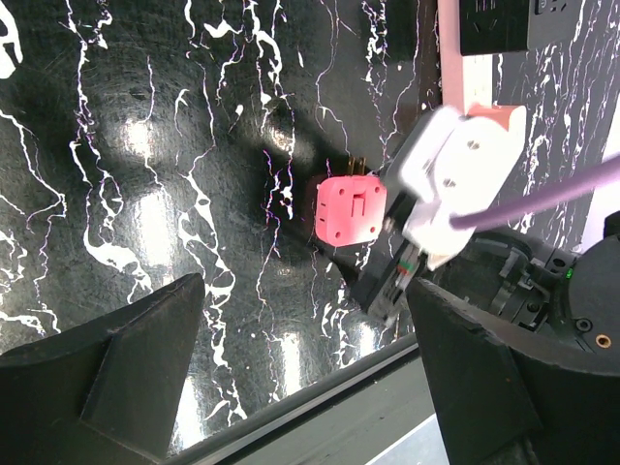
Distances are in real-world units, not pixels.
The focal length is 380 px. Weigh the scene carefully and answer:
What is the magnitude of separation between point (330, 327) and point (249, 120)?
20.8cm

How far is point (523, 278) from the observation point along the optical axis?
0.209 meters

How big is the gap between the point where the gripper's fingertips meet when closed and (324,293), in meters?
0.199

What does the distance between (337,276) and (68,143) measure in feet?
0.760

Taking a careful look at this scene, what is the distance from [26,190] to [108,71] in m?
0.076

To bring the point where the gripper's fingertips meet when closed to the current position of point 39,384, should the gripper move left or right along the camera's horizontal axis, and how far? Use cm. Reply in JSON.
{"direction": "left", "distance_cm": 4.1}

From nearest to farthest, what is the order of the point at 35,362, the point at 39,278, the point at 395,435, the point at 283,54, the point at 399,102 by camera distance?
the point at 35,362, the point at 39,278, the point at 283,54, the point at 399,102, the point at 395,435

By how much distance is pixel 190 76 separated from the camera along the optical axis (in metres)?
0.226

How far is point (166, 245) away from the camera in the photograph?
24.6 centimetres

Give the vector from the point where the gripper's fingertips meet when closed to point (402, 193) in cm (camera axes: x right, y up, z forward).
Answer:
(4.1, 3.8, 1.4)

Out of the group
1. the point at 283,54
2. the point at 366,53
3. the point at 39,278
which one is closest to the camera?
the point at 39,278

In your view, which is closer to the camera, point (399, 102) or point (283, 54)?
point (283, 54)

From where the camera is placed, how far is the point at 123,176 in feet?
0.721

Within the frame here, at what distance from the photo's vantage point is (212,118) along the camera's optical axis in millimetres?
241

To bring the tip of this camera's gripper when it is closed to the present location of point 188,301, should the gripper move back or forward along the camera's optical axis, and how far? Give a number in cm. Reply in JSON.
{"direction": "back", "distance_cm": 1.8}

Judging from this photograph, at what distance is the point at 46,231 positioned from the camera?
0.671ft

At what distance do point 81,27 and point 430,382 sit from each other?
229 millimetres

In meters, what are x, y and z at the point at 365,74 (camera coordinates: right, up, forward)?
(0.044, 0.131, 0.303)

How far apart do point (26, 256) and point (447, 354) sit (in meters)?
0.216

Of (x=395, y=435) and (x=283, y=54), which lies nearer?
(x=283, y=54)

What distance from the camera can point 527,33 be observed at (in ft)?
0.884

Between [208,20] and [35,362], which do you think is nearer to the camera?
[35,362]

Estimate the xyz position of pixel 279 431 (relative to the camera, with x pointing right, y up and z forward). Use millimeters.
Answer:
(-31, -190, 365)

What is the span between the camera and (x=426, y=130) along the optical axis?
161mm

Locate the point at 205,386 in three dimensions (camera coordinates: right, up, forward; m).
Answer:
(-0.083, -0.118, 0.296)

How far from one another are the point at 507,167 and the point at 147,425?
0.557ft

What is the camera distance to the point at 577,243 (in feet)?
2.326
